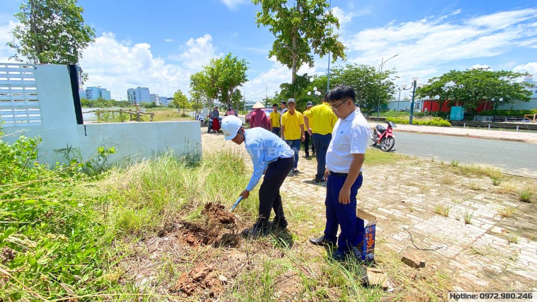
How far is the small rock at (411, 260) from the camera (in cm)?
230.1
